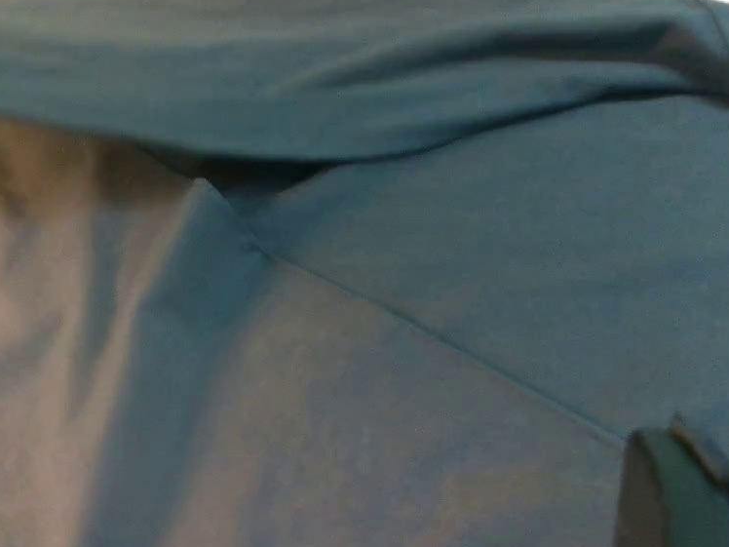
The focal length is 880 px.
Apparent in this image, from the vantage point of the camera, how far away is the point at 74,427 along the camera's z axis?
36.7 cm

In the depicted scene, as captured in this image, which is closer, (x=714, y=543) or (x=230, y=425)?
(x=714, y=543)

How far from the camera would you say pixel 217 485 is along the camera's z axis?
34.6 cm

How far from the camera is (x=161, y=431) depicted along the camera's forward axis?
36.1 centimetres

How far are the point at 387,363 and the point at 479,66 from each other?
0.532 ft

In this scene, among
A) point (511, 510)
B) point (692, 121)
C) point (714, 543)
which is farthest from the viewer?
point (692, 121)

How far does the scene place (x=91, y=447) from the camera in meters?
0.36

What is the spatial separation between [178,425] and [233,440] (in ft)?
0.08

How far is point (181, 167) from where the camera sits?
1.397 ft

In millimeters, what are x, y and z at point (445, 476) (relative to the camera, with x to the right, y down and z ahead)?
(31, 77, 337)

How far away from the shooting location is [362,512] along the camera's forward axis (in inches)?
13.17

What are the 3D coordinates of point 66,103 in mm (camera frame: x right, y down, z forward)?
(-152, -86, 450)

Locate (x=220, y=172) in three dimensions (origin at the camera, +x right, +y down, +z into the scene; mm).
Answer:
(-69, -49, 421)

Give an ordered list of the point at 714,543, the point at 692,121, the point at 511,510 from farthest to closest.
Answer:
1. the point at 692,121
2. the point at 511,510
3. the point at 714,543

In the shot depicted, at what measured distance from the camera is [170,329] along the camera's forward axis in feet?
1.25

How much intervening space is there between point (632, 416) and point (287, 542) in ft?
0.46

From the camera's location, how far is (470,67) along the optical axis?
0.43m

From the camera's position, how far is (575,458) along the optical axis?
0.33m

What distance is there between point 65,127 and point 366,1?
0.551ft

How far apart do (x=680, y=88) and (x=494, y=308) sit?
0.14m

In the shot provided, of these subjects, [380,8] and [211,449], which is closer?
[211,449]

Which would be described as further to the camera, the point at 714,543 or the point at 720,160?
the point at 720,160

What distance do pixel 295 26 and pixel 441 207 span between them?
13.9 cm
